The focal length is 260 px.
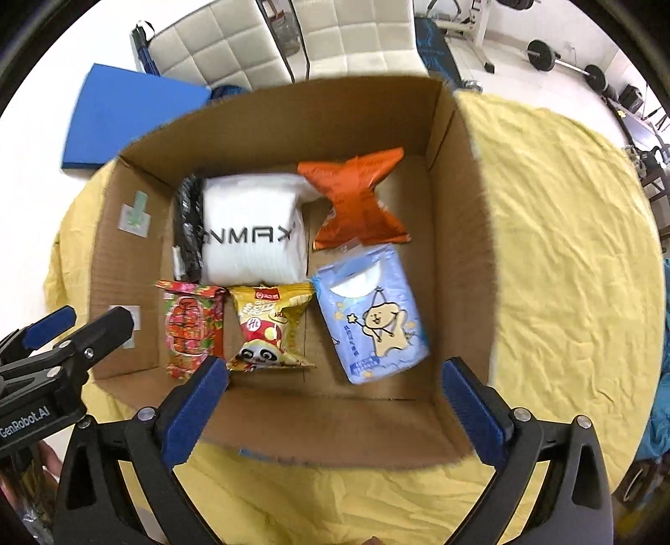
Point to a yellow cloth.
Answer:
(578, 252)

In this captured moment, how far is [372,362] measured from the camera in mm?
192

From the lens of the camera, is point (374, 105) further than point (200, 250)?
No

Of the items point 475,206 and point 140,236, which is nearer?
point 475,206

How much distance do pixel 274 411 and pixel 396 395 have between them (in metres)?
0.111

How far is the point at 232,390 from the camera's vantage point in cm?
23.2

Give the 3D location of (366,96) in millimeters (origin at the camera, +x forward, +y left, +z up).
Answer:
(154, -25, 142)

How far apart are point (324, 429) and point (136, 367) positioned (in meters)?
0.228

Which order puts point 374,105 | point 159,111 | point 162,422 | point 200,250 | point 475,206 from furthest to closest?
point 159,111, point 200,250, point 374,105, point 475,206, point 162,422

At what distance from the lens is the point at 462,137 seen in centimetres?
13.6

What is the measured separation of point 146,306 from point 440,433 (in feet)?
1.062

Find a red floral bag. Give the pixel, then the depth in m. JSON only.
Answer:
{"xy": [189, 327], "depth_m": 0.215}

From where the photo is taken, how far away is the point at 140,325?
0.777 ft

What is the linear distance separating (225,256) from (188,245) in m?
0.056

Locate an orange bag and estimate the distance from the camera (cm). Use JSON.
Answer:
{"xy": [356, 201], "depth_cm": 18.1}

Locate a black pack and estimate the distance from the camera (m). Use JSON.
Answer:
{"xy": [187, 227], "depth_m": 0.215}

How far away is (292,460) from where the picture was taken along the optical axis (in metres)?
0.126

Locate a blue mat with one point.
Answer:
(126,113)

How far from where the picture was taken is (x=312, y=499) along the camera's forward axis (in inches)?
8.70

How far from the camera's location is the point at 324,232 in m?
0.220

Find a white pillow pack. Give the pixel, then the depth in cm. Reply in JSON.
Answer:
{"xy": [251, 235], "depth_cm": 20.1}

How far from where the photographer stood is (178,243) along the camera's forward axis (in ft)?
0.776

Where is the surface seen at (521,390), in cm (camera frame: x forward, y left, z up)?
(20.0, -19.9, -11.1)
